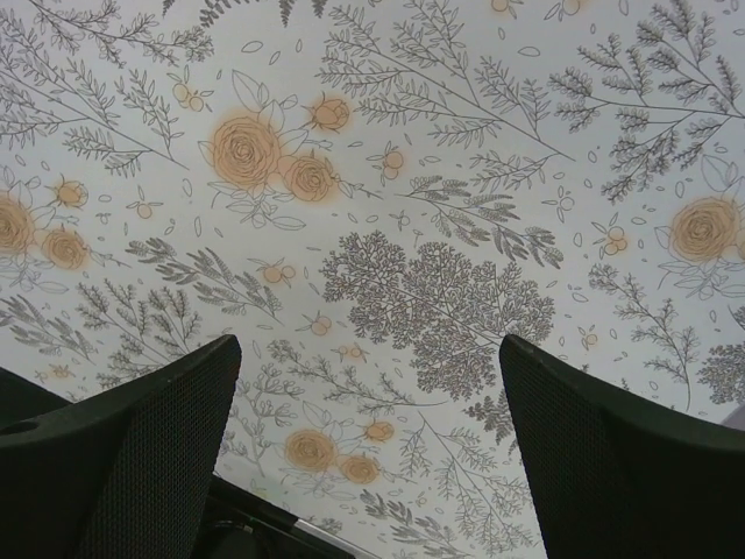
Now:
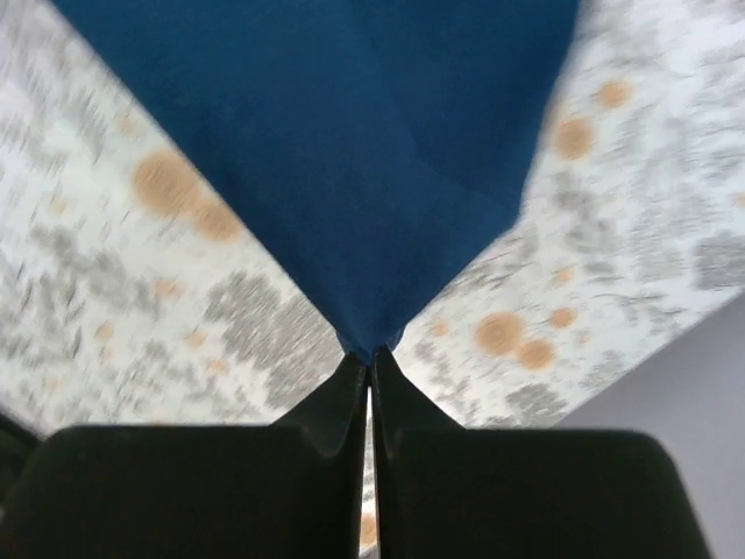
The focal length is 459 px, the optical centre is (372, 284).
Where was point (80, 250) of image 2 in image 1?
[179, 257]
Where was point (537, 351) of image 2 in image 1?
out of view
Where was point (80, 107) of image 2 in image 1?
[138, 94]
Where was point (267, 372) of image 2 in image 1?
[410, 349]
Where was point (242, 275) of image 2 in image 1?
[354, 238]
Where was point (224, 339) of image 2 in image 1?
[351, 321]
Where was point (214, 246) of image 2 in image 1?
[314, 211]
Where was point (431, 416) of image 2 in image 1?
on the gripper
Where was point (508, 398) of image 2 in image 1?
[736, 318]
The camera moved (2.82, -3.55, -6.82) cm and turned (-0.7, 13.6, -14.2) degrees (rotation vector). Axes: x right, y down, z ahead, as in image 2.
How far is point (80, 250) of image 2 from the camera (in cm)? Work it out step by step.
Same point in image 1: (179, 257)
Lens distortion: small
Without the rotation = (179, 257) rotated by (0.7, -13.6, 14.2) degrees = (50, 179)
Disparity in y = 179 - 250 = -71 px
Pixels from centre = 179 - 284 = -105 px
Depth = (focal length * move down - pixels from centre * move ahead) / disparity = (459 * (-3.55) - (-105) * (-6.82)) / (-71) = (-1629.45 - 716.1) / (-71) = -2345.55 / (-71) = 33.0 cm
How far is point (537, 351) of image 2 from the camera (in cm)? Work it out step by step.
Same point in image 1: out of view, so can't triangulate
Depth ≈ 39.1 cm
